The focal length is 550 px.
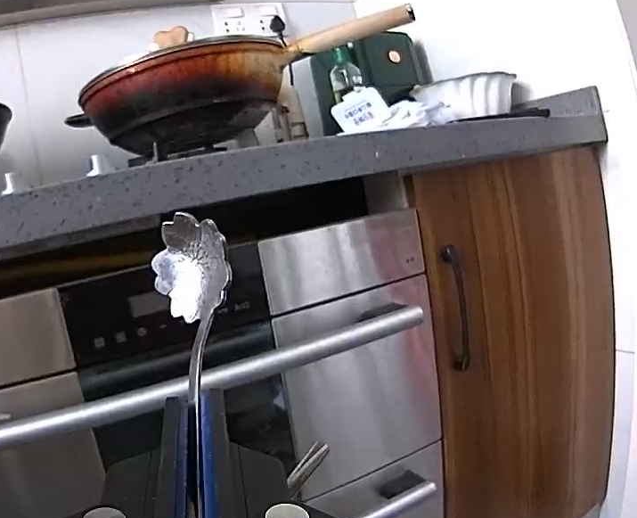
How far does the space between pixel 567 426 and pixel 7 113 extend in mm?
991

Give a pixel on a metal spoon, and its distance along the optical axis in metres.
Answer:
(192,269), 0.132 metres

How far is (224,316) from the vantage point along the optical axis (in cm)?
51.1

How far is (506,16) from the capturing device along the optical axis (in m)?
0.917

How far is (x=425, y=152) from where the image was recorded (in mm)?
599

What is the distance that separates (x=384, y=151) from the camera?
56.9 cm

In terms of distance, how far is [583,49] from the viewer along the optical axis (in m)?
0.796

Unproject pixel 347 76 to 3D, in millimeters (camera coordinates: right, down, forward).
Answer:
(62, -336, 981)

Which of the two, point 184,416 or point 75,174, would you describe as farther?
point 75,174

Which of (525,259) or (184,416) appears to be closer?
(184,416)

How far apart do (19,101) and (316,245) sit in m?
0.713

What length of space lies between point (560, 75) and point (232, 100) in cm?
57.2

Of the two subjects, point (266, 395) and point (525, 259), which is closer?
point (266, 395)

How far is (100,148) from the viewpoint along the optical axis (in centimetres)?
97.9

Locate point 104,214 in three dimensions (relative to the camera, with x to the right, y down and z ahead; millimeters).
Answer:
(-174, -38, 425)

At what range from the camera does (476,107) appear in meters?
0.856

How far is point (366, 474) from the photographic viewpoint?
0.603m

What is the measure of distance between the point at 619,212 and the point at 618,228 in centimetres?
2.6
